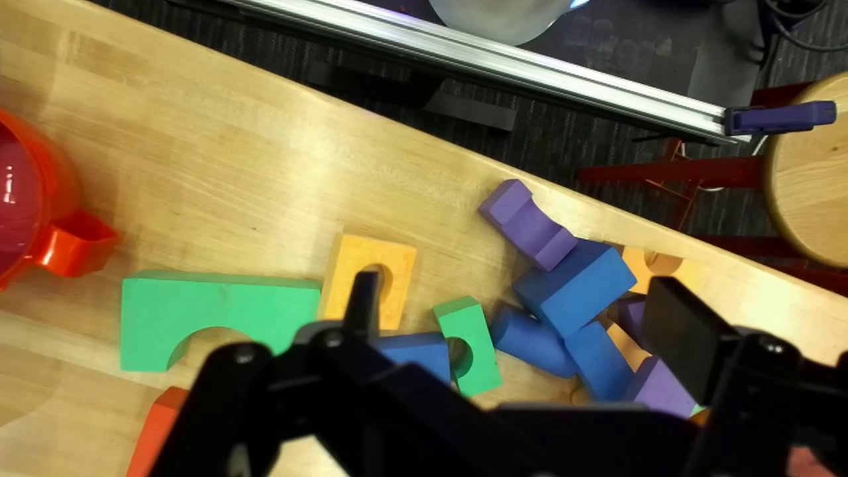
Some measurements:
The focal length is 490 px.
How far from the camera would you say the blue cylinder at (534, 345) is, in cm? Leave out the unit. 41.8
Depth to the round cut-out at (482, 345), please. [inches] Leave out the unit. 16.4
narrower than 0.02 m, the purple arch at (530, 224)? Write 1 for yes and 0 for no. 0
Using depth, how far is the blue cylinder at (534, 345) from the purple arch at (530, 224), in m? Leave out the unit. 0.104
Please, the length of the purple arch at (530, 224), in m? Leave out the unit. 0.084
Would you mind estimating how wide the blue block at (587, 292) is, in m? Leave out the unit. 0.053
